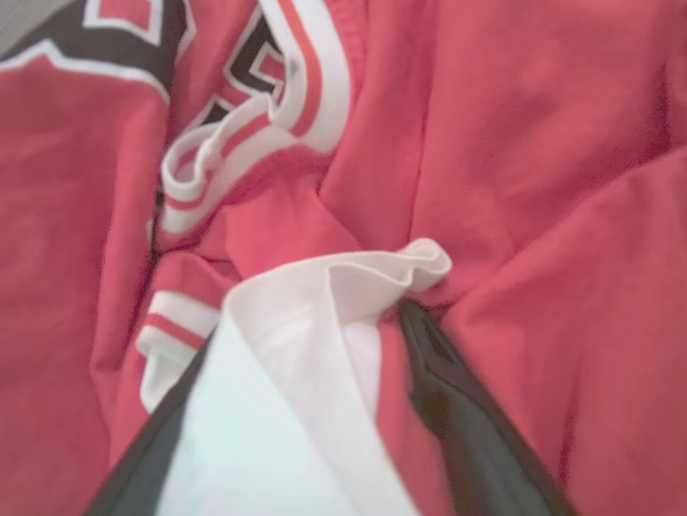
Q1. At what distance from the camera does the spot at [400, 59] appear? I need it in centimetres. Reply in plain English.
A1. In this image, the depth of the spot at [400, 59] is roughly 9.8 centimetres.

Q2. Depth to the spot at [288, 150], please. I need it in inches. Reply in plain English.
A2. From the viewpoint of this photo, the spot at [288, 150] is 3.9 inches away.

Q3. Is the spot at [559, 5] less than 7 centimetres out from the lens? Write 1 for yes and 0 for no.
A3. 0

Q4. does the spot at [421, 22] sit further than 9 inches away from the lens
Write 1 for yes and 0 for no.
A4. 0

